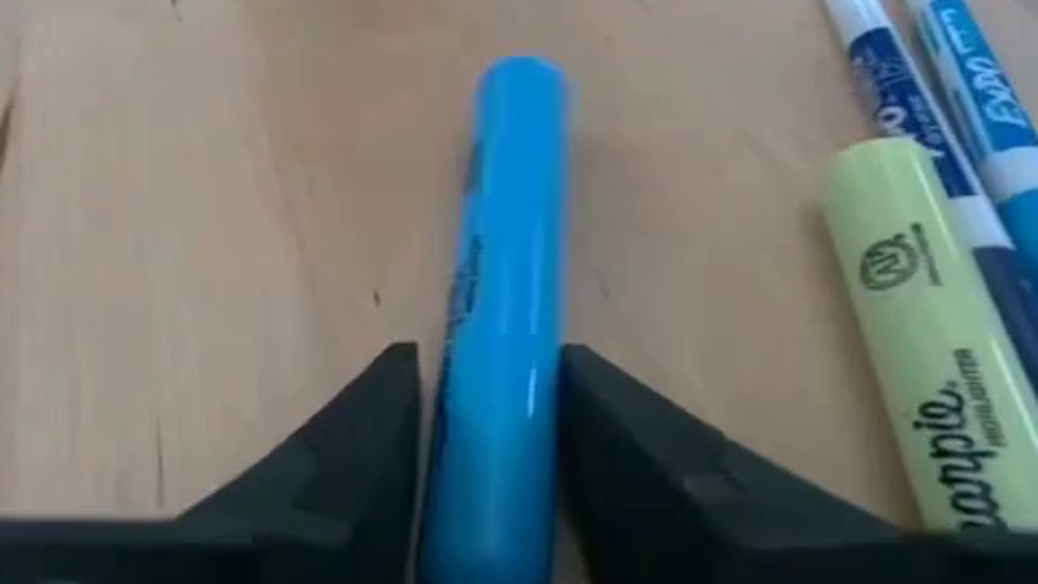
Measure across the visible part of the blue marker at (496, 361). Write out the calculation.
Physical size ≈ 1.6 cm
Edge pixels: (444, 358), (559, 366)
Apparent size = √((559 − 444)² + (366 − 358)²) = 115 px
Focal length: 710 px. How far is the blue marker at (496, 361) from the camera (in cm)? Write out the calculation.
Distance from the camera = focal length × physical size / apparent size = 710 × 1.6 / 115 = 9.9 cm
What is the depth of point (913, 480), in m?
0.093
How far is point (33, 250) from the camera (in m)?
0.115
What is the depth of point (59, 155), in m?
0.126
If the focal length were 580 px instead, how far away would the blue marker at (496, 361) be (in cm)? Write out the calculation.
Distance from the camera = focal length × physical size / apparent size = 580 × 1.6 / 115 = 8.1 cm
